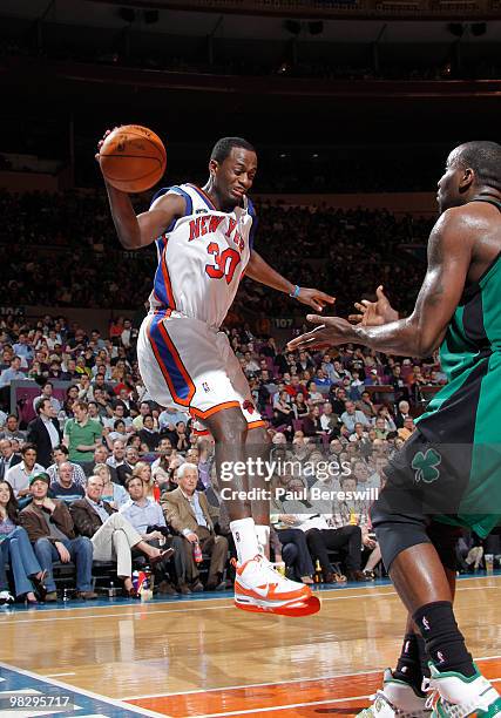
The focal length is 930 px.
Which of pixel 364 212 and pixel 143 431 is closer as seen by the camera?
pixel 143 431

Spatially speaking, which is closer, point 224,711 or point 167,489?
point 224,711

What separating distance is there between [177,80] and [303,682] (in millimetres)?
20167

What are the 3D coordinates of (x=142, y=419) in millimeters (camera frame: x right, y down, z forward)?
(-1497, 838, 12930)

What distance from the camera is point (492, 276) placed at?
10.2 feet

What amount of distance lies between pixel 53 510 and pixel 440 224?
23.2 ft

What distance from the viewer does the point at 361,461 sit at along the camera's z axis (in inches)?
461

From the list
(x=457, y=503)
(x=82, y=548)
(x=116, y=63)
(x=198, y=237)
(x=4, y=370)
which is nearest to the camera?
(x=457, y=503)

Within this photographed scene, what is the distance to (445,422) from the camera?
10.4ft

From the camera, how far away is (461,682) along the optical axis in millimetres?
2885

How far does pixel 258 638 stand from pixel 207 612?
67.2 inches

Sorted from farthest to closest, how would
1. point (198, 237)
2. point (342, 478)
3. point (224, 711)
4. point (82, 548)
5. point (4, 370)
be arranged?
point (4, 370), point (342, 478), point (82, 548), point (198, 237), point (224, 711)

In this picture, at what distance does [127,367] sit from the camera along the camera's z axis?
49.7ft

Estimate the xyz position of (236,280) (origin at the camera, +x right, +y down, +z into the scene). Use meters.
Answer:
(-0.08, -0.45, 5.34)

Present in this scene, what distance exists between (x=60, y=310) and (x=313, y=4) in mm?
11385

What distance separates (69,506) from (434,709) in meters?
7.03

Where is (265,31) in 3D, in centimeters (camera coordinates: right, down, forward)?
(40, -867, 2464)

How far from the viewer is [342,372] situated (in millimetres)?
17281

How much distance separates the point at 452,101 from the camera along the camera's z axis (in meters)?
24.7

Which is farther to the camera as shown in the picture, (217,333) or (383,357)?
(383,357)

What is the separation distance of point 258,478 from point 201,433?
0.57 metres

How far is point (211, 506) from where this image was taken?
34.1ft

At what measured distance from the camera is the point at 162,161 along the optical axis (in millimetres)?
4820
